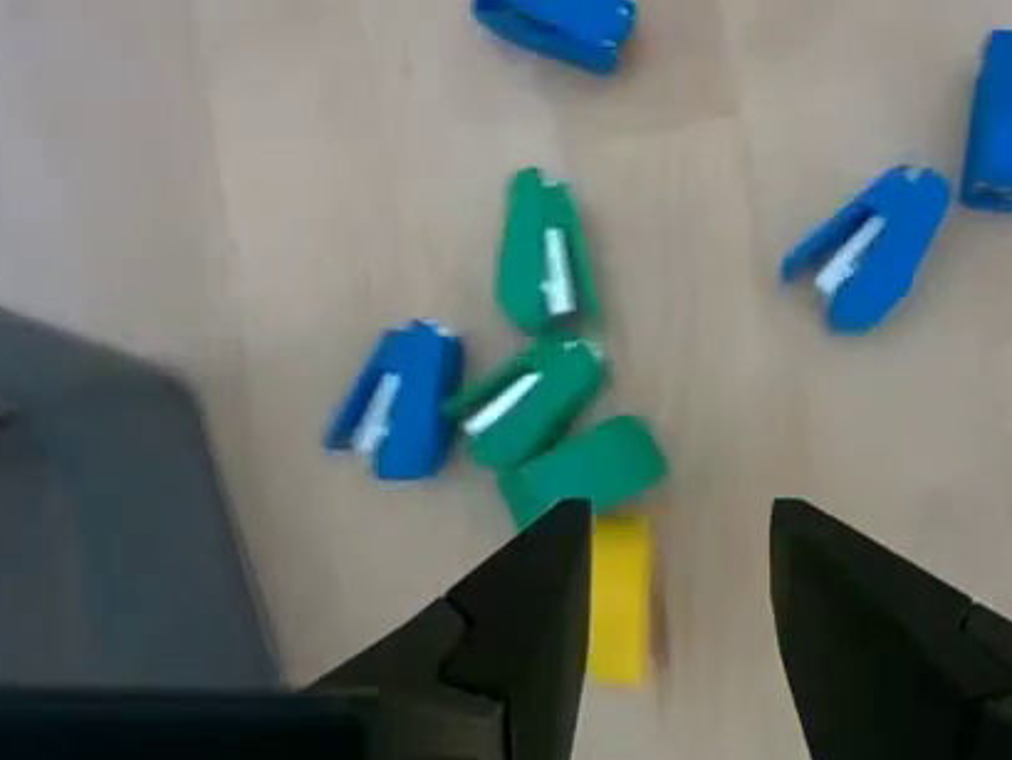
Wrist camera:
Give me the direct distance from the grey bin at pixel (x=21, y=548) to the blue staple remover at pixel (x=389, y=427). Around 11.9 cm.
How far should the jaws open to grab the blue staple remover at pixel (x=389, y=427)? Around 2.6 cm.
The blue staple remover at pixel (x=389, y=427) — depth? Around 19.3 cm.
